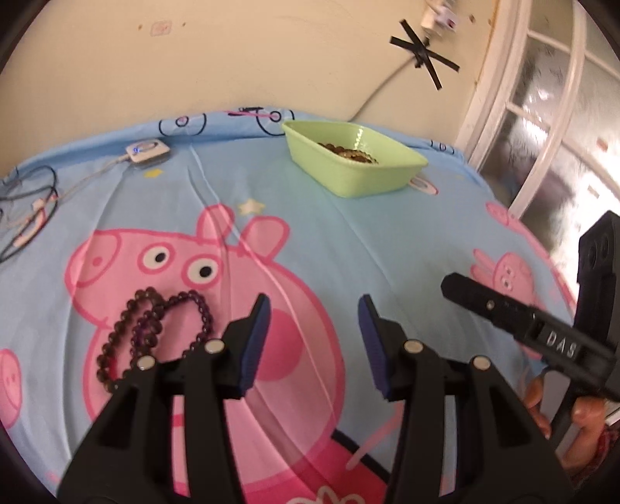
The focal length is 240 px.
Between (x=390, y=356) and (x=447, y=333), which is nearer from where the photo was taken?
(x=390, y=356)

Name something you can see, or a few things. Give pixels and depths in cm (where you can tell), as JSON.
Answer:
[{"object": "light green tray", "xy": [350, 170], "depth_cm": 24.0}, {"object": "taped cable", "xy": [422, 48]}]

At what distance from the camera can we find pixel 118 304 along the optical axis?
12.6 centimetres

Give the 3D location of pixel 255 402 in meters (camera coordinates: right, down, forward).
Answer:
(-0.032, 0.086, 0.110)

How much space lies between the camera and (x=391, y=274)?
200mm

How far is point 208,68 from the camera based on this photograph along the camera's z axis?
0.920 feet

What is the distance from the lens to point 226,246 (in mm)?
188

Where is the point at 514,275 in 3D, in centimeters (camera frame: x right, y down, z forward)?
(27.5, 3.9, 24.0)

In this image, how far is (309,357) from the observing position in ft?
0.45

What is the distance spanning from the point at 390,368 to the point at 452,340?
0.429 ft

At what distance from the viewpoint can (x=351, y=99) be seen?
40.9 centimetres

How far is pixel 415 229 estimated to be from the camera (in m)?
0.26

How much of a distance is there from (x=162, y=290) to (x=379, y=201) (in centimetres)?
25.4

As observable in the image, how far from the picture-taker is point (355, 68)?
361mm

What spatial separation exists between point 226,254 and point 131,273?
0.08m

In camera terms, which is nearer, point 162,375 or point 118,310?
point 162,375

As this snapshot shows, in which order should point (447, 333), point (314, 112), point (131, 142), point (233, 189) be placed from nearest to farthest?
point (447, 333) → point (233, 189) → point (131, 142) → point (314, 112)

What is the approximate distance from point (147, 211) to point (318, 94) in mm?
357
